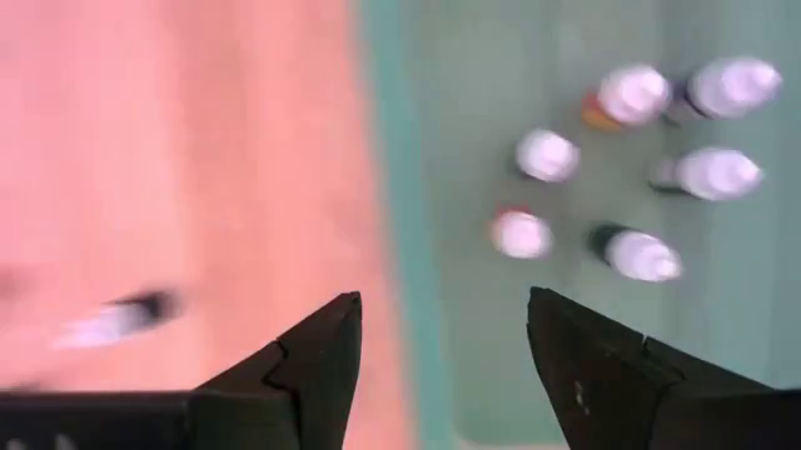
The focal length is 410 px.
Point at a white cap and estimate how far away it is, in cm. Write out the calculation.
Position in the image: (548, 156)
Endpoints: (536, 177), (558, 135)
Apparent span = √((558 - 536)² + (177 - 135)²) = 47 px
Physical span ≈ 1.8 cm
Depth = focal length × physical span / apparent span = 410 × 1.8 / 47 = 15.7 cm
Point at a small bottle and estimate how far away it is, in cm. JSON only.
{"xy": [630, 100], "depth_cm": 14.6}
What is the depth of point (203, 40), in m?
0.197
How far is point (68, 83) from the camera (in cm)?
21.0
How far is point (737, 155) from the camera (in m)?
0.138
